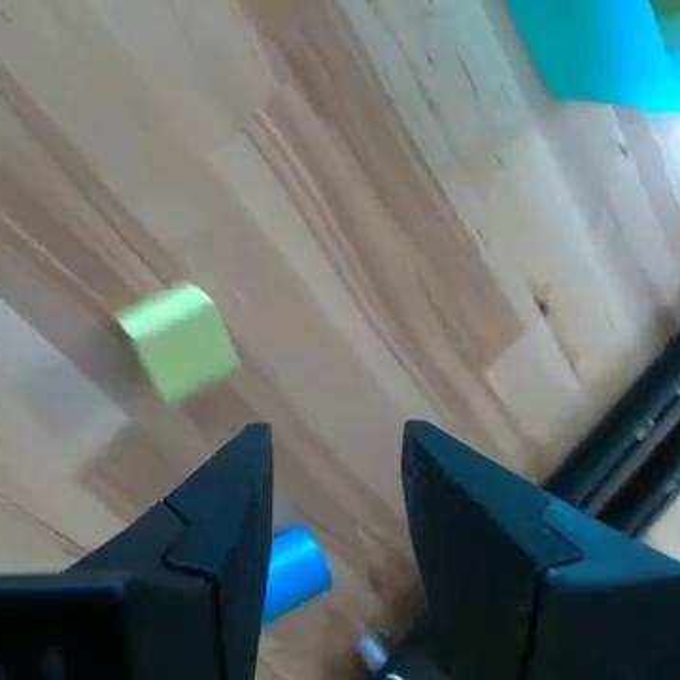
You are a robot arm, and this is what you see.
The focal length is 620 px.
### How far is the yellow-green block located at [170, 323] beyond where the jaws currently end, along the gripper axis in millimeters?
To be level with the yellow-green block located at [170, 323], the gripper must still advance 99 millimetres.

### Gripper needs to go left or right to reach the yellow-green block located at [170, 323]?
The side of the gripper that the yellow-green block located at [170, 323] is on is the left.

